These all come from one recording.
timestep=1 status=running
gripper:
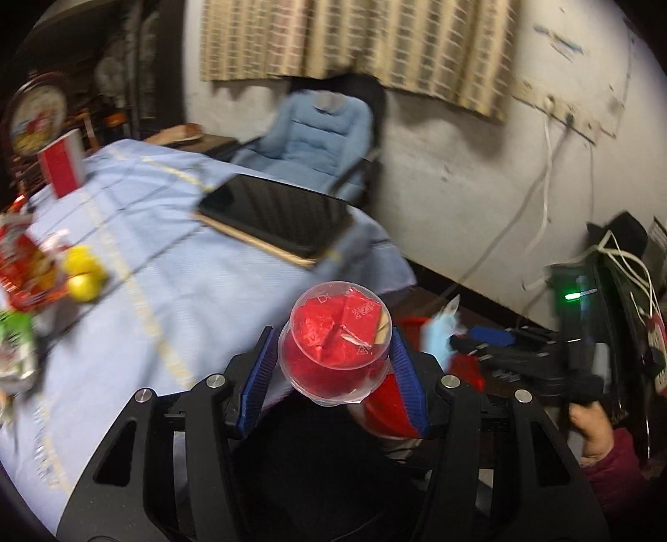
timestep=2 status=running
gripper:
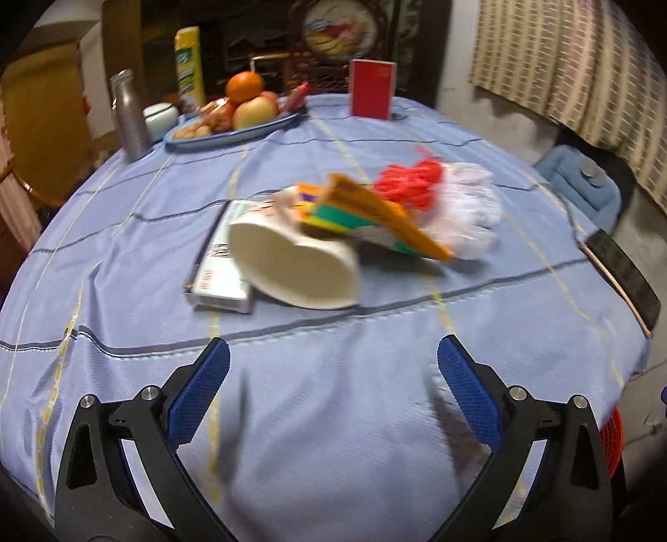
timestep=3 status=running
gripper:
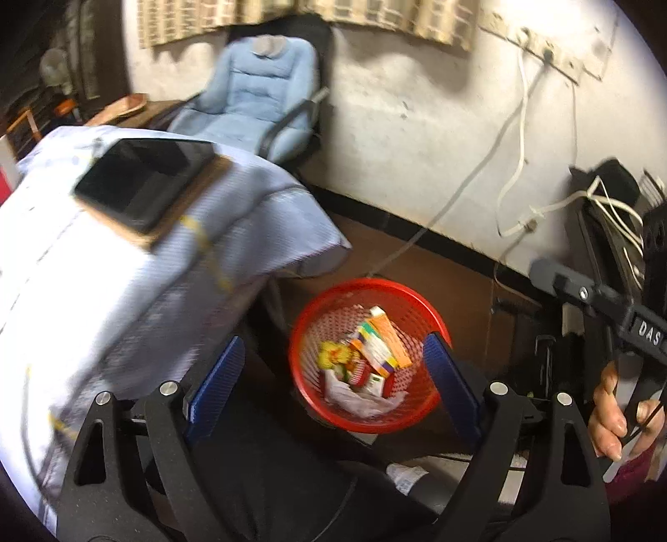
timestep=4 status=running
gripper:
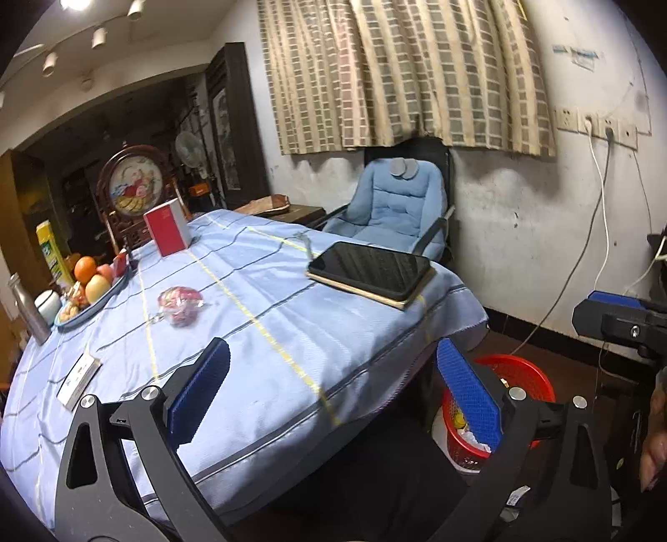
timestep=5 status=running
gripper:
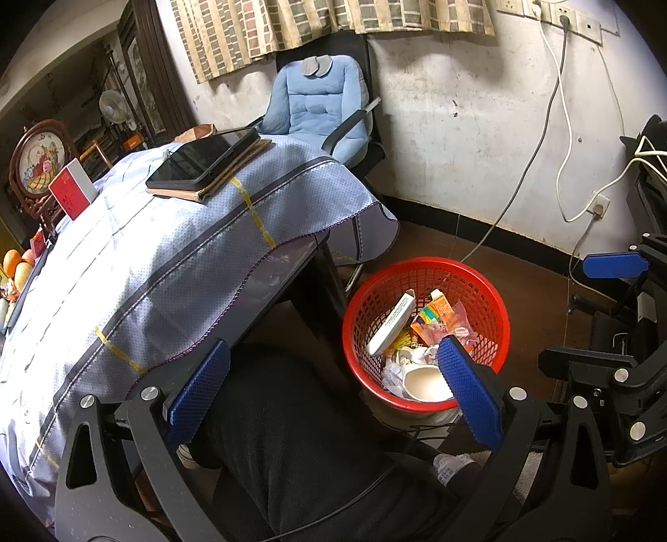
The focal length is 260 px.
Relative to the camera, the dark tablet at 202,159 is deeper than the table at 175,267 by 3.3cm.
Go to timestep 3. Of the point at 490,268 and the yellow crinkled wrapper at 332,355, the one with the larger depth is the point at 490,268.
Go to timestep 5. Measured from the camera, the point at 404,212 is 116.1cm away.
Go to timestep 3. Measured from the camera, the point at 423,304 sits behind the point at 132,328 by 23.3cm.
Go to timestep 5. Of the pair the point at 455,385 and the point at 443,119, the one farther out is the point at 443,119.
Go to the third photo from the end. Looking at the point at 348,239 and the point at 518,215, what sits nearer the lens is the point at 518,215.
